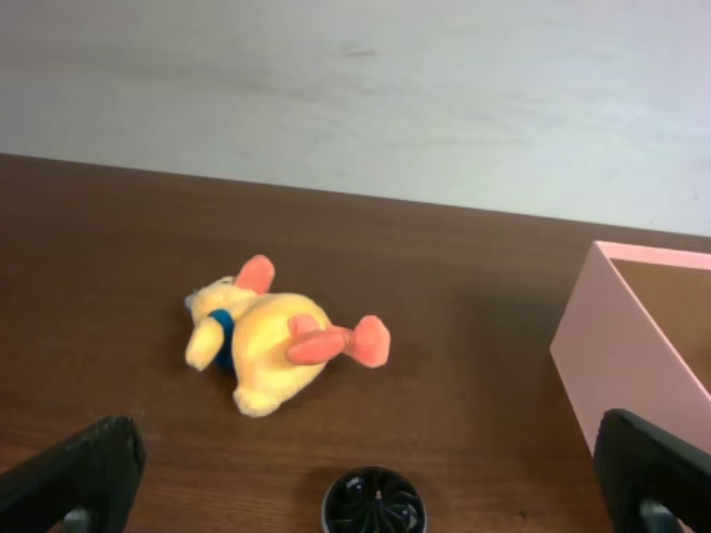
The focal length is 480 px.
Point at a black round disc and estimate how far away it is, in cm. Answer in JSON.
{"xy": [372, 498], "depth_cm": 24.2}
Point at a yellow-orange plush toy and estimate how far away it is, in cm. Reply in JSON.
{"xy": [270, 338], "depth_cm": 29.4}
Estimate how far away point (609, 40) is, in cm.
51.5
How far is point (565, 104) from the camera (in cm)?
55.3
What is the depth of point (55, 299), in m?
0.380
